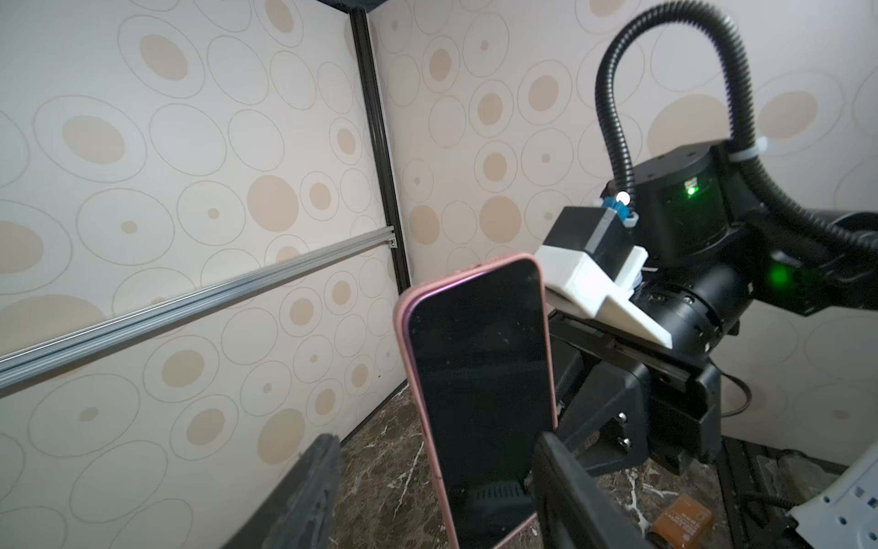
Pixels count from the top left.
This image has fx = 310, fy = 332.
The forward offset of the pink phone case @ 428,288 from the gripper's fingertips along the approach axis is 50 millimeters.
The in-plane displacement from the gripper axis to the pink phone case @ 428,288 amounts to 1 millimeter left and 25 millimeters up.
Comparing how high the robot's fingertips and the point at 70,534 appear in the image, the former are higher.
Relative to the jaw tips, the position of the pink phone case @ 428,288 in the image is higher.
